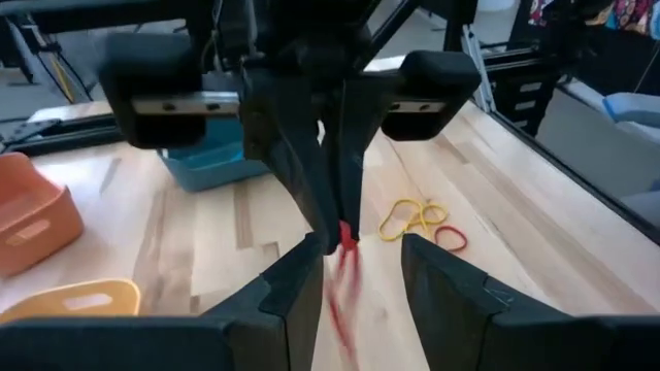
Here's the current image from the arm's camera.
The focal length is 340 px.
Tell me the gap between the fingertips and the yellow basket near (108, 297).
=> About 9.9 inches
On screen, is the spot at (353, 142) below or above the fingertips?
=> Above
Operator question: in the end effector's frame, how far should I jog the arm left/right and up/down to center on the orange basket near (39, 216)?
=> Left: 11.8 inches and down: 3.2 inches
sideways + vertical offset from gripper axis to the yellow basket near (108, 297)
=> Left: 7.4 inches and down: 4.5 inches
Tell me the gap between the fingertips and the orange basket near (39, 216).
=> About 14.5 inches
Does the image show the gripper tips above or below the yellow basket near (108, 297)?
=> Above
